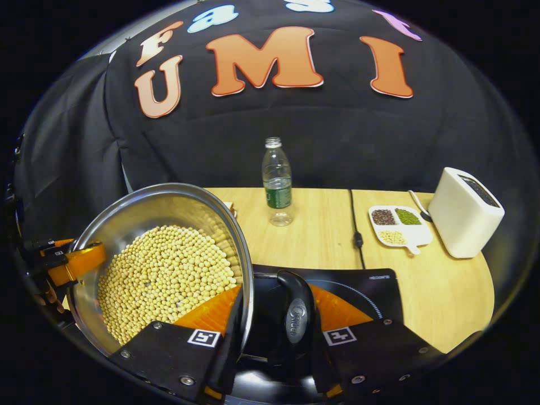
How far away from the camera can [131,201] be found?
202 mm

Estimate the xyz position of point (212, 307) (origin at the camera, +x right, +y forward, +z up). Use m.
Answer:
(-0.035, 0.090, -0.071)

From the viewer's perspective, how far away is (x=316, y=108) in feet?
1.59

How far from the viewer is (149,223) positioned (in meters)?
0.22

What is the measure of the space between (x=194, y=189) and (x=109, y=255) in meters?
0.19

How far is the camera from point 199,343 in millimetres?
50

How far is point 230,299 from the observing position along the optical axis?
0.10 metres

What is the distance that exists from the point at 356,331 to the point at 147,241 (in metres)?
0.26

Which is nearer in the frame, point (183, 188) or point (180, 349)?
point (180, 349)

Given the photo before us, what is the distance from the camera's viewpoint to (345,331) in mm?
57

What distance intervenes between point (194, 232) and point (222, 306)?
13.8 centimetres

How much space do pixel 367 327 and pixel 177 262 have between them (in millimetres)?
198

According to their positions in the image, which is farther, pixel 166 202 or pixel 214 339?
pixel 166 202

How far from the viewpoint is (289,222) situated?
1.066 ft

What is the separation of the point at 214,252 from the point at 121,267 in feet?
0.48

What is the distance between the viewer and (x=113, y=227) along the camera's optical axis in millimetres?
192

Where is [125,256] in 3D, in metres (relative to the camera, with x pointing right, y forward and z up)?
(-0.205, 0.192, -0.081)

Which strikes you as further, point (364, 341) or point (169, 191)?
point (169, 191)

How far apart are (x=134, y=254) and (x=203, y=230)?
4.55 inches

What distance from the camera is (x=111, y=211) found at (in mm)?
189

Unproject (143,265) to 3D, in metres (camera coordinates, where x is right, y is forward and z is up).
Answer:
(-0.162, 0.182, -0.086)
